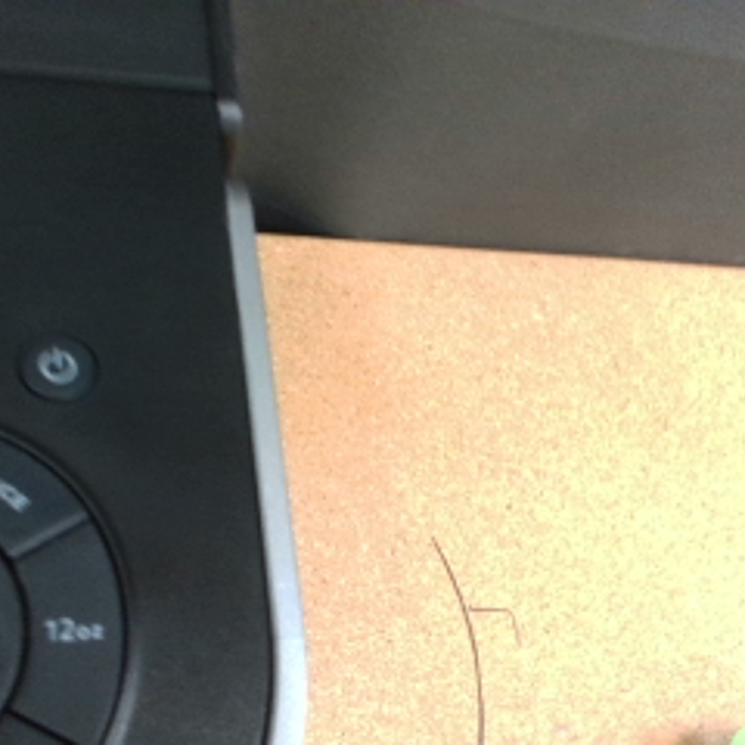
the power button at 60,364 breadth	0.4 inches
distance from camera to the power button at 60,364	6.0 inches
